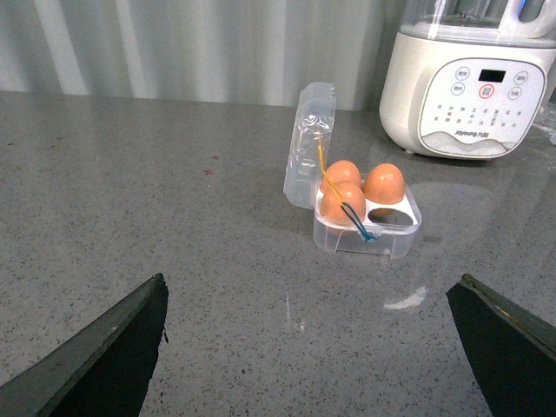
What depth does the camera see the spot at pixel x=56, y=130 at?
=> 22.3 inches
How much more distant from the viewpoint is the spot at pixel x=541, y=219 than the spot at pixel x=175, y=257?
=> 3.6 inches
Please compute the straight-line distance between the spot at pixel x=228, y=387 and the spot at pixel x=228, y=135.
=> 17.6 inches
